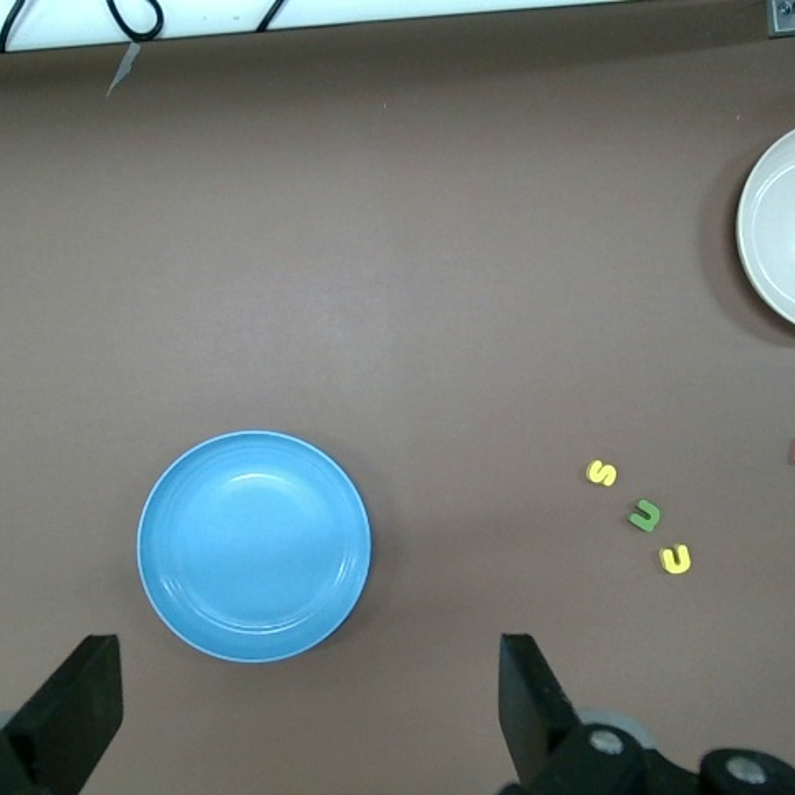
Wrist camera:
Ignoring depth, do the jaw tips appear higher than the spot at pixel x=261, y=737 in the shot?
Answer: Yes.
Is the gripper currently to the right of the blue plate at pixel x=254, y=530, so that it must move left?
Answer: Yes.
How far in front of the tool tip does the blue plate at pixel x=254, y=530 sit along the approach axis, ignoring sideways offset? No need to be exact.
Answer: Approx. 40 cm.
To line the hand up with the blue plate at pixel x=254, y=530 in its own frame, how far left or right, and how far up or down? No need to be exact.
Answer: Left by 8 cm, down by 8 cm.
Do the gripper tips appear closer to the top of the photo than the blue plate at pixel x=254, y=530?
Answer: No.
